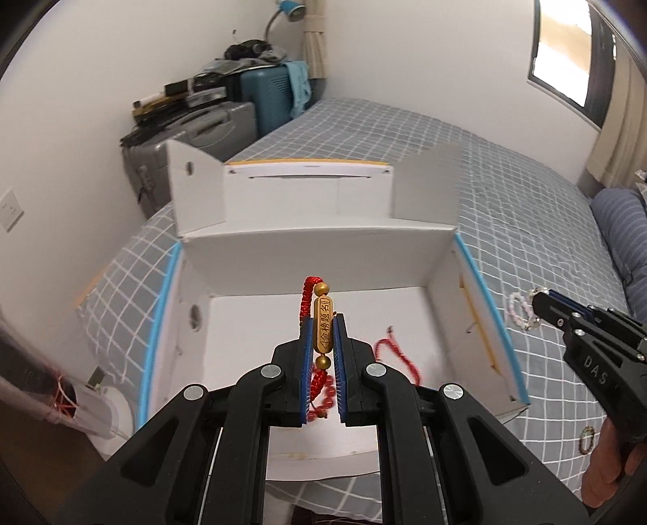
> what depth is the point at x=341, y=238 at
10.8 in
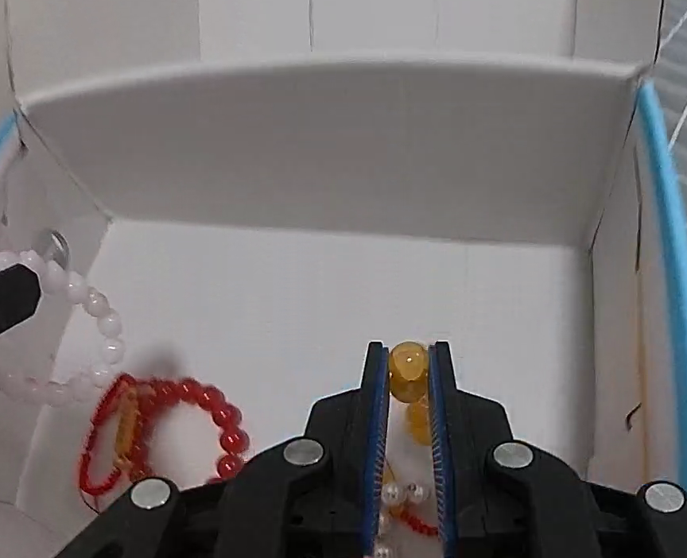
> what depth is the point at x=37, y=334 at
10.9 in
